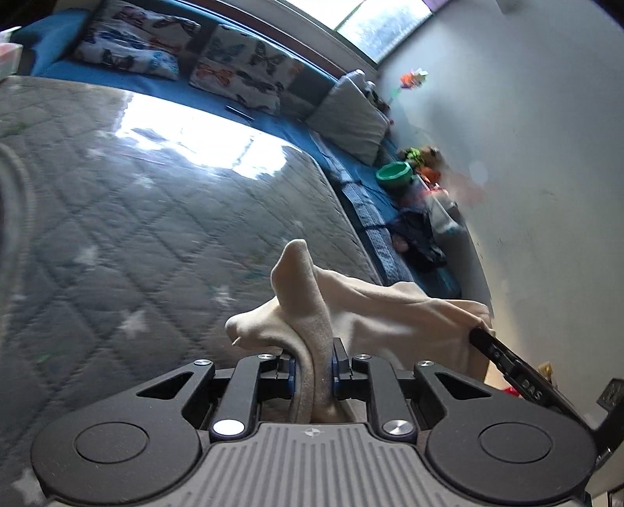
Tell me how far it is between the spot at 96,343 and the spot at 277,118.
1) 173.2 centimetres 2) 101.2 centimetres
1
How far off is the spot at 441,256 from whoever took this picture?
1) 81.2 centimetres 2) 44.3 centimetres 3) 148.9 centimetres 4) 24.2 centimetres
3
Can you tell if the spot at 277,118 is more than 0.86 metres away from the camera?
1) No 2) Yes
2
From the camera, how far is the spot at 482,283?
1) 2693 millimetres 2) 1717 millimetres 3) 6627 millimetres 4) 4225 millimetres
2
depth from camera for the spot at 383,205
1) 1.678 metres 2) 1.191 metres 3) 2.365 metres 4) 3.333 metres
1
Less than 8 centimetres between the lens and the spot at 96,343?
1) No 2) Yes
1
